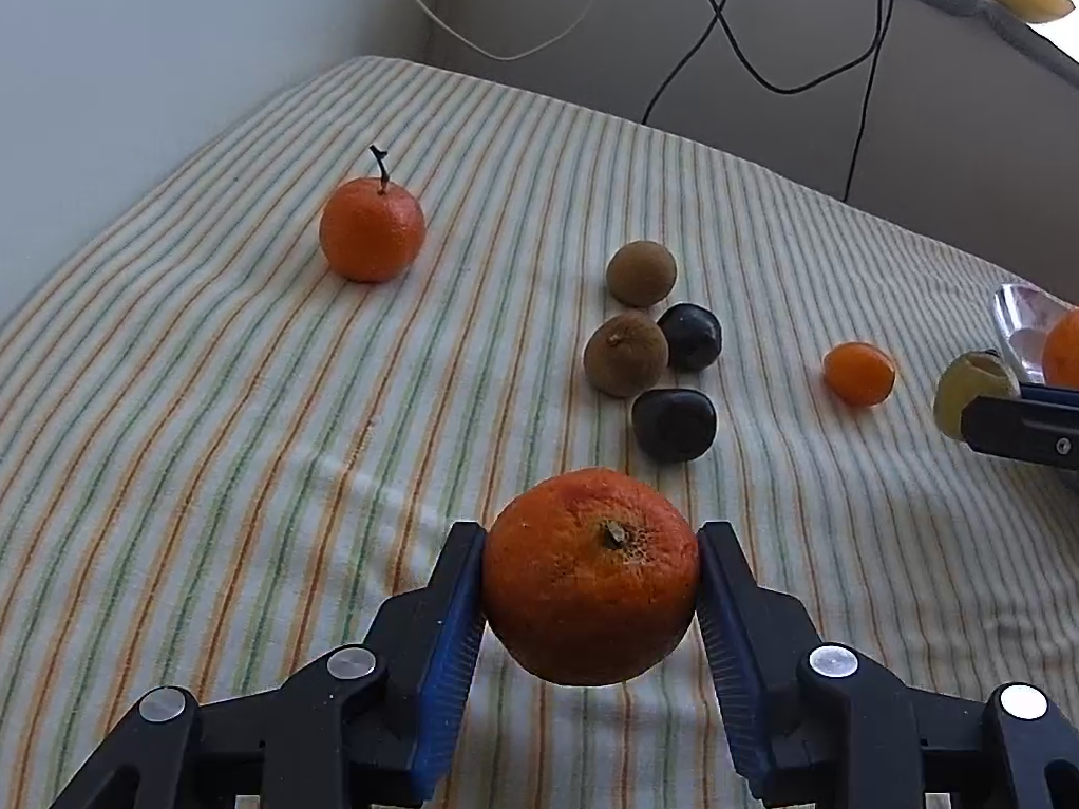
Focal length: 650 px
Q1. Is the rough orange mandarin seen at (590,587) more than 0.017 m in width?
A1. yep

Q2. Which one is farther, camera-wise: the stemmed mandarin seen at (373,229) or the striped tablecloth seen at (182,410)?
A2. the stemmed mandarin

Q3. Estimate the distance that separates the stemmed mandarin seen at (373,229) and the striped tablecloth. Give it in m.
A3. roughly 0.085 m

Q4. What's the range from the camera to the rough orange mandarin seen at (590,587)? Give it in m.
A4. roughly 0.094 m

